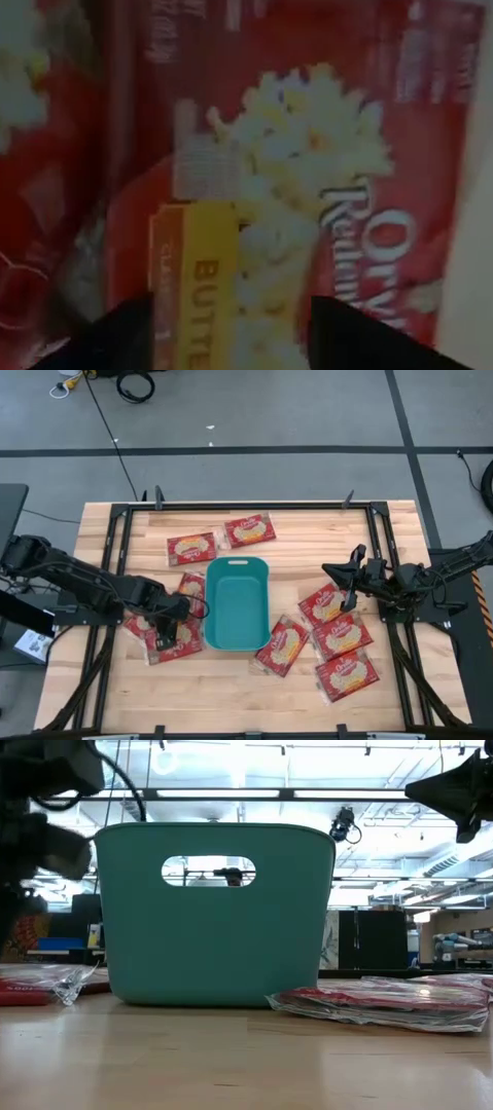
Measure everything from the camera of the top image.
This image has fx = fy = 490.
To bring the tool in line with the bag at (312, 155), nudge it right.
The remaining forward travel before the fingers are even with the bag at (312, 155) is 2.9 centimetres.
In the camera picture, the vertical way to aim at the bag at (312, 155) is up.
